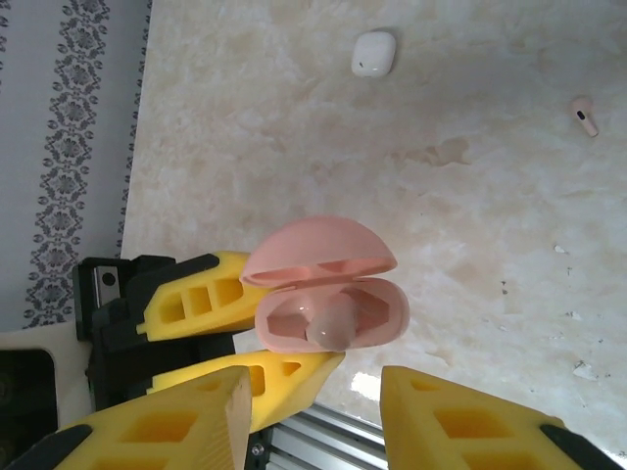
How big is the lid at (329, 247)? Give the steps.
Physical span ≈ 4.0 cm
Edges: (249, 257), (382, 241)
Span in pixels = √((382 - 249)² + (257 - 241)²) = 134 px
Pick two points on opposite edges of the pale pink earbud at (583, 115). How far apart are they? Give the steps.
Physical span ≈ 3.0 cm
Edges: (579, 97), (587, 132)
Span in pixels = √((587 - 579)² + (132 - 97)²) = 36 px
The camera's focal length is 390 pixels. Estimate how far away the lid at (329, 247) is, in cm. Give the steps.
Depth = focal length · physical span / span in pixels = 390 · 4.0 / 134 = 11.6 cm
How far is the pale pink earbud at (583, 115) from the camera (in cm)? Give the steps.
Depth = focal length · physical span / span in pixels = 390 · 3.0 / 36 = 32.5 cm
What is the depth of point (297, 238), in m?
0.111
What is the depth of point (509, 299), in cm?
33.1
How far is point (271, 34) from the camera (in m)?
0.495
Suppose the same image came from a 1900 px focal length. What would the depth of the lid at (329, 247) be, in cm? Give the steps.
Depth = focal length · physical span / span in pixels = 1900 · 4.0 / 134 = 56.7 cm
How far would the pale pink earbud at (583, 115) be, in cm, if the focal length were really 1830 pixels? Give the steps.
Depth = focal length · physical span / span in pixels = 1830 · 3.0 / 36 = 152.5 cm
